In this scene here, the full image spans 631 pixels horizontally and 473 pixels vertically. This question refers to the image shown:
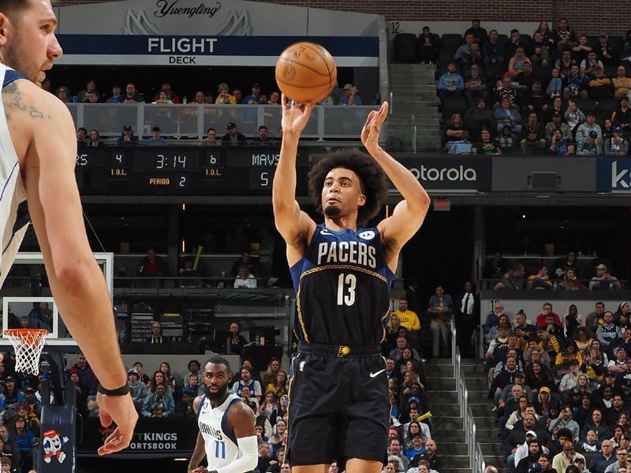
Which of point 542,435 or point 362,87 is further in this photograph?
point 362,87

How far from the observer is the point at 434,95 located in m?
27.7

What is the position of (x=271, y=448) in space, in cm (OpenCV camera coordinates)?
(-68, 330, 1714)

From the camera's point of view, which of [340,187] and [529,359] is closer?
[340,187]

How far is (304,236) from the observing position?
677cm

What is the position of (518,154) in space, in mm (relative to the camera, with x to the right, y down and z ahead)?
(4476, -1817, 24297)

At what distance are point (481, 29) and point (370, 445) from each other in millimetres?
23502

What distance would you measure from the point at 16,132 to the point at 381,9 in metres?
28.3

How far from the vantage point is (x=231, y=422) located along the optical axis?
31.4 ft

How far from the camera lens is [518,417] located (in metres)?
18.4

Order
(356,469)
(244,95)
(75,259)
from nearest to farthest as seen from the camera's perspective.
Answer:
(75,259) → (356,469) → (244,95)

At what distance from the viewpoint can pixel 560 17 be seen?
1198 inches

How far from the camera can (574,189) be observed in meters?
24.2

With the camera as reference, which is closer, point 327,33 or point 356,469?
point 356,469

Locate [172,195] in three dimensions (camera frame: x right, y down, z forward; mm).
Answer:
(-3094, -878, 23828)

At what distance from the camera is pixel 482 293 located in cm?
2412

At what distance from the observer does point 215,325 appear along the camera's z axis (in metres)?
22.0

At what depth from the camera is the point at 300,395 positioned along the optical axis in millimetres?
6520

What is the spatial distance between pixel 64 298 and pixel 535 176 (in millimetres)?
22035

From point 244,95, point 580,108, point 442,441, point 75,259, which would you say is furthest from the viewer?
point 244,95

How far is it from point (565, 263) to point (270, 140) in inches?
299

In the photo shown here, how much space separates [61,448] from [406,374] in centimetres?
638

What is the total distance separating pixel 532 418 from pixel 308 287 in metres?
12.0
